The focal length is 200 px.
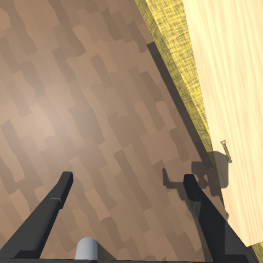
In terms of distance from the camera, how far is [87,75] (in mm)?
919

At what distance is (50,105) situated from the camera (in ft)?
2.908

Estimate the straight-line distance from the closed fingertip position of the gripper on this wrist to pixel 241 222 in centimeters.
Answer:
17.7

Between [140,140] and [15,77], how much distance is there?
625mm

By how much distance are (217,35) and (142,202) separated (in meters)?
0.837

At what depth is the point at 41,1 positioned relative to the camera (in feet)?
2.928

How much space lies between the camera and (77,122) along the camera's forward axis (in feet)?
2.969

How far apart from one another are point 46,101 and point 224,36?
804 mm

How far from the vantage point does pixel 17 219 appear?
0.850 metres

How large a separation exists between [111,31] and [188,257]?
1159 mm

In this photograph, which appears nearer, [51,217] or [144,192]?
[51,217]

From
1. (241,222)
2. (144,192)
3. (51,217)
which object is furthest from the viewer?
(144,192)

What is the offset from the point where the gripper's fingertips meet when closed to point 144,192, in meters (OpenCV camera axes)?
(0.064, 0.250, 0.779)

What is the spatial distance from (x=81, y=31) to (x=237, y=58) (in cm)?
84.5

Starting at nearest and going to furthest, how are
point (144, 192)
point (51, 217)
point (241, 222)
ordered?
1. point (51, 217)
2. point (241, 222)
3. point (144, 192)

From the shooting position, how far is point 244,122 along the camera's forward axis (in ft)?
0.837

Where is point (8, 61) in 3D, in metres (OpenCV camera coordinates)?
(-0.536, -0.304, 0.861)

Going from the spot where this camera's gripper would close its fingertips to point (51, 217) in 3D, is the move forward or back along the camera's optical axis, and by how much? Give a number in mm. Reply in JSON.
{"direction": "back", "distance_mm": 44}

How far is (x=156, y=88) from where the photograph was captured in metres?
0.977

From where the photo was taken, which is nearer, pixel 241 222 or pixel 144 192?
pixel 241 222

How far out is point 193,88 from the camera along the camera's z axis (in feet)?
0.803

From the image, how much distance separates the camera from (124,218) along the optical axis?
93.0cm

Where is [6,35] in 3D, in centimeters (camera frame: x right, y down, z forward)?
(-54.4, -41.9, 86.3)

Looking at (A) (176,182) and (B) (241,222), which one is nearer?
(B) (241,222)

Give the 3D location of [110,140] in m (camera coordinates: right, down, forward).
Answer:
(-0.102, 0.040, 0.929)

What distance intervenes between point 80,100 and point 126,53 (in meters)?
0.312
